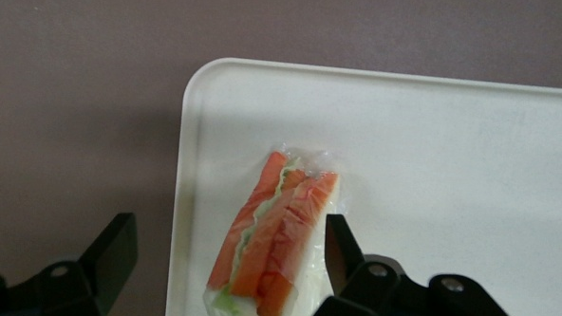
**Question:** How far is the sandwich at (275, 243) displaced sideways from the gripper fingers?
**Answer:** Right: 20 millimetres.

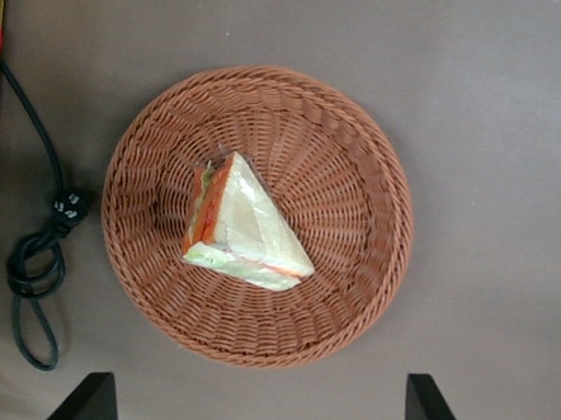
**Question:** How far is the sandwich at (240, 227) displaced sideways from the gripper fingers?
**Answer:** Left: 37 millimetres.

